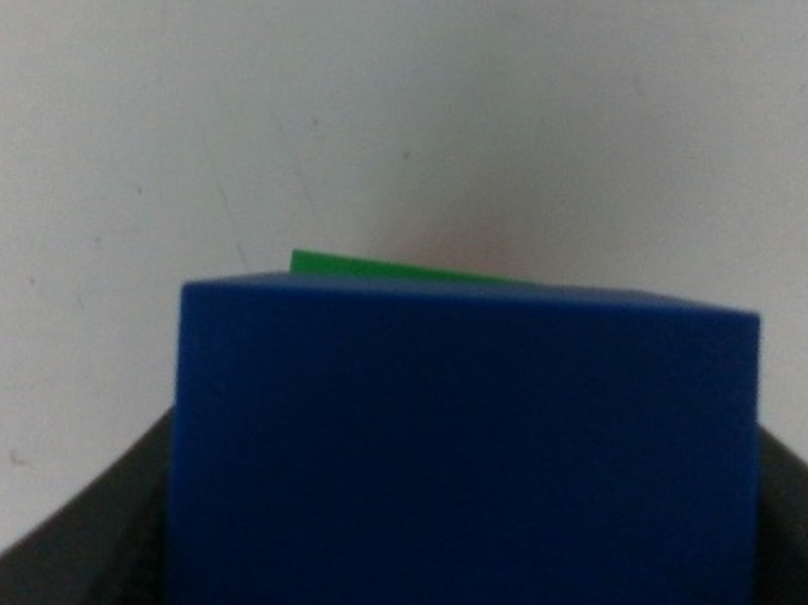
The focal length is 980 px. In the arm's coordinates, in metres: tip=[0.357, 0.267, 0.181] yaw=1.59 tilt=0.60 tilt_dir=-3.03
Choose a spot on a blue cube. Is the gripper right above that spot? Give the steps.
Blue cube: at (462, 442)
Spot straight below the gripper: (434, 483)
Gap right in the picture ~ 0.003 m
Gap up in the picture ~ 0.004 m
Picture right, in the arm's axes = (cos(yaw), sin(yaw)) = (cos(1.59), sin(1.59)) = (-0.019, 1.000)
Picture up, in the arm's axes = (-sin(yaw), cos(yaw)) = (-1.000, -0.019)
Move = gap right * picture right + gap up * picture up = 0.003 * (-0.019, 1.000) + 0.004 * (-1.000, -0.019) = (-0.004, 0.003) m
New position = tip + move = (0.357, 0.267) + (-0.004, 0.003) = (0.353, 0.270) m
Length of the move = sqrt((-0.004)**2 + 0.003**2) = 0.005 m
Lined up (within 0.02 m)? 0.005 < 0.02, so yes
